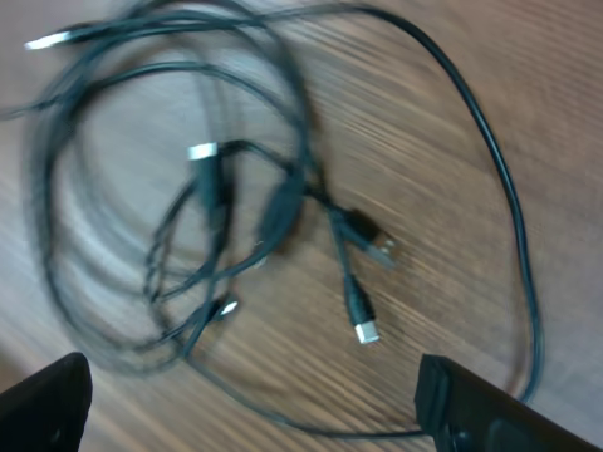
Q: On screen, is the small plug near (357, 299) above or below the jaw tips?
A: In the image, the small plug near (357, 299) is above the jaw tips.
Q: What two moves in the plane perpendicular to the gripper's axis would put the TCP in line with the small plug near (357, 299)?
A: Shift 4.4 cm right and 3.6 cm down.
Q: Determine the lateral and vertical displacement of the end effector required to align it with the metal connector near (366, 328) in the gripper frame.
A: Move 4.8 cm right and 4.9 cm down.
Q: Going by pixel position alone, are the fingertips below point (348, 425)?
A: Nope.
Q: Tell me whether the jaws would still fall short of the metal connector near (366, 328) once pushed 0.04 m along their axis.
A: Yep.
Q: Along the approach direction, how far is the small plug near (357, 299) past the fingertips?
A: Roughly 8.2 cm.
